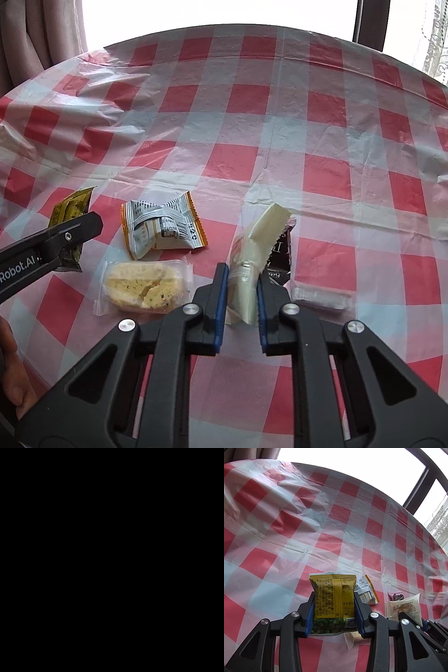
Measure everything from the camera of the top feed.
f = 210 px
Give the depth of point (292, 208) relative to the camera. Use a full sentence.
The camera's distance to point (292, 208) comes out to 19.9 cm.
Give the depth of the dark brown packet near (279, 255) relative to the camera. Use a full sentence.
The camera's distance to the dark brown packet near (279, 255) comes out to 15.3 cm.
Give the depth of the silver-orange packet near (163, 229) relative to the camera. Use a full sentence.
The camera's distance to the silver-orange packet near (163, 229) comes out to 16.5 cm.
